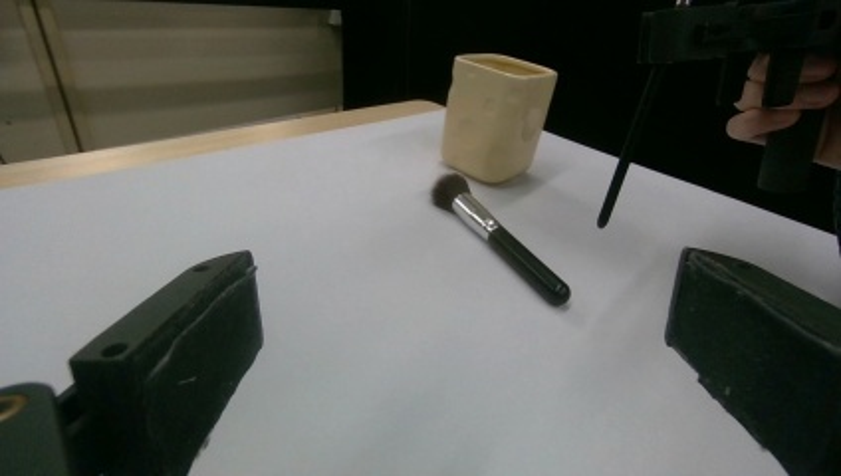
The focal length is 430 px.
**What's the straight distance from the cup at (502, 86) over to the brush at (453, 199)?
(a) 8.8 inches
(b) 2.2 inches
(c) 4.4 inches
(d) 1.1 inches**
c

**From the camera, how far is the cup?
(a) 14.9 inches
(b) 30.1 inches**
a

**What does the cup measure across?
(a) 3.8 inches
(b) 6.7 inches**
a

